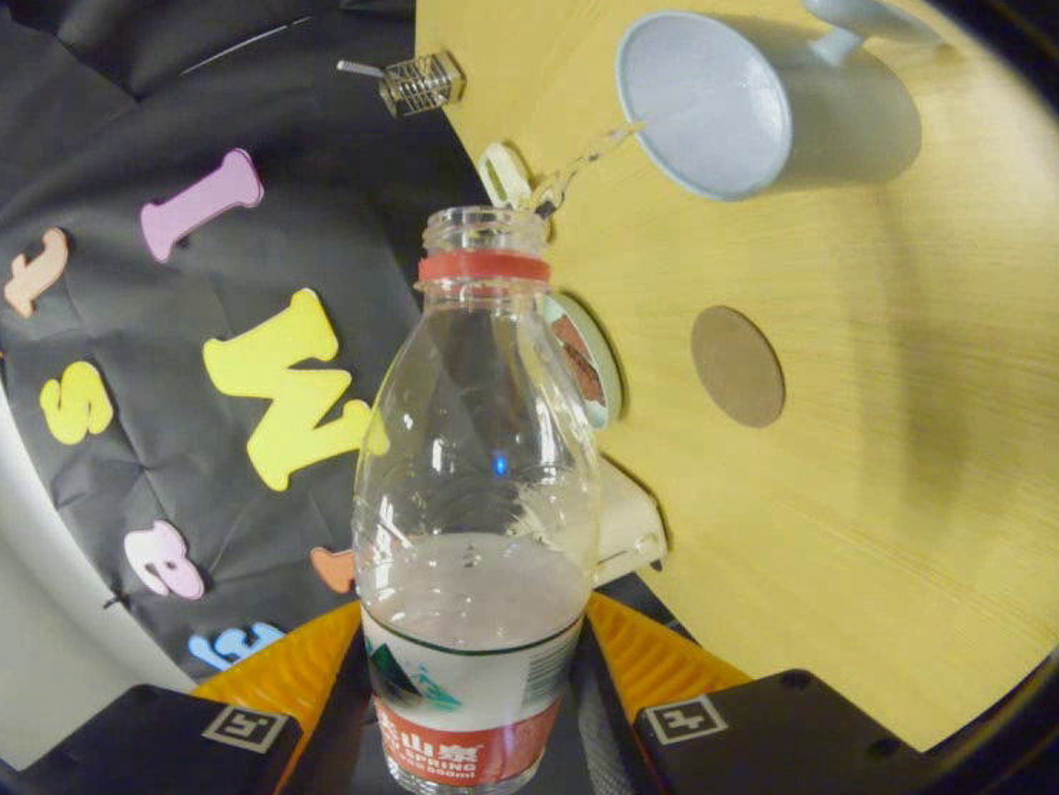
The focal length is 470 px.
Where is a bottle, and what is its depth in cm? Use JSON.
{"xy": [473, 521], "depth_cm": 9.0}
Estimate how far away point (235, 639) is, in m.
1.014
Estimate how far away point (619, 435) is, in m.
0.654
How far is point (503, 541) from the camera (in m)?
0.091
